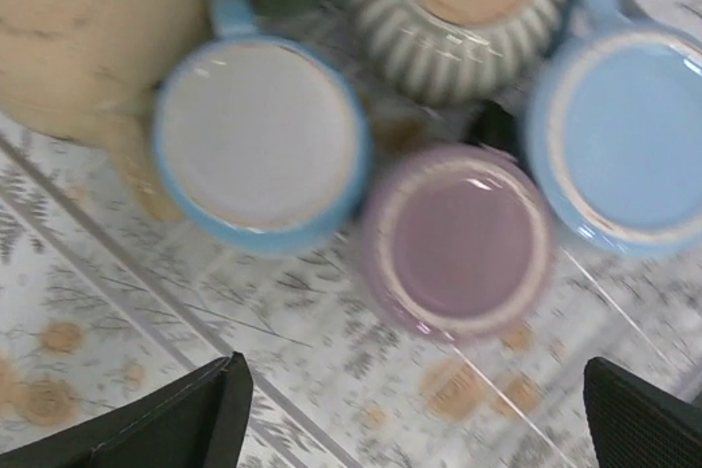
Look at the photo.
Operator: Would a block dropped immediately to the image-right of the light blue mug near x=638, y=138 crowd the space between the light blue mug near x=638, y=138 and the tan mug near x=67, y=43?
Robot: no
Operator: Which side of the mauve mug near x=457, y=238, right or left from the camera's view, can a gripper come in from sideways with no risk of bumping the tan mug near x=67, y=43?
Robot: right
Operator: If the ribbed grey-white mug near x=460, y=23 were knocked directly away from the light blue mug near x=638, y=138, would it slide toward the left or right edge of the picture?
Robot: left
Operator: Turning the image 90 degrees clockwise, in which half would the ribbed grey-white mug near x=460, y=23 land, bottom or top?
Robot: bottom
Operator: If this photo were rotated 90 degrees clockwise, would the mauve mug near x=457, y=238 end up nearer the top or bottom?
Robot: bottom
